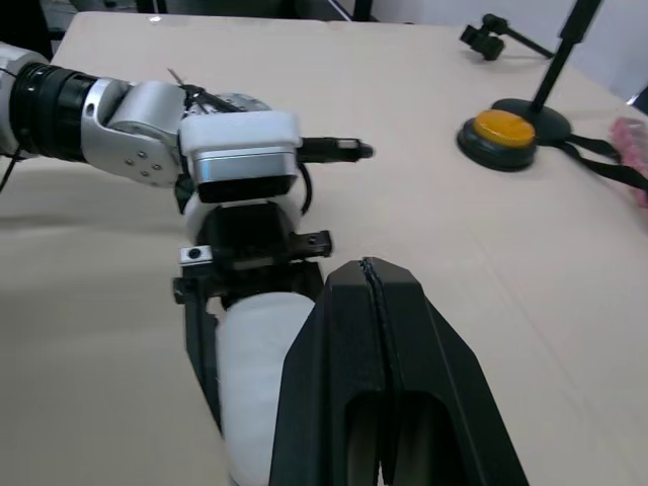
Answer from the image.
Camera-to-point at <531, 111> range (centimetres)? Reply in plain English.
The camera is 47.2 cm from the point at <531, 111>.
What distance is there between the point at <533, 107> and the point at <231, 148> (centimetres)? Reply in plain English.
Around 44.4 cm.
Is distance camera to the point at <206, 240> smaller than 30 cm? (Y/N)
Y
Measured from the camera, is the point at <215, 157> farther than the point at <467, 396>? (Y/N)
Y
Distance from camera: which is greater, the point at <564, 170> or the point at <231, 148>? Reply in plain English.
The point at <564, 170>, it's more distant.
